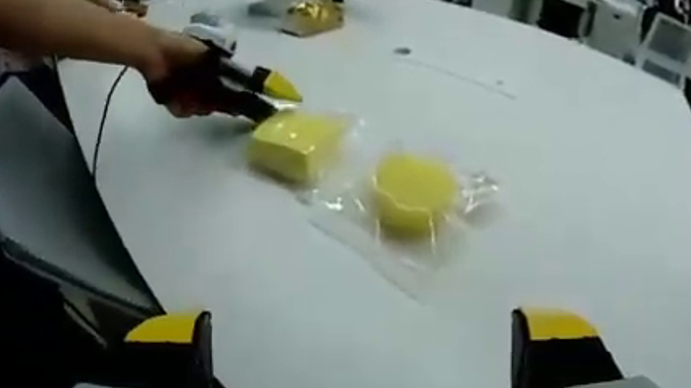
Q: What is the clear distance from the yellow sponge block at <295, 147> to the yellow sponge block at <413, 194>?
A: Approx. 6.2 centimeters
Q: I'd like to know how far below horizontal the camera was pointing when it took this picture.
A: Approx. 44 deg
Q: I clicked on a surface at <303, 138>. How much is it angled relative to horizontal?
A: Approx. 1 deg
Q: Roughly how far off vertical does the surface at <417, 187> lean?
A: Approx. 81 deg
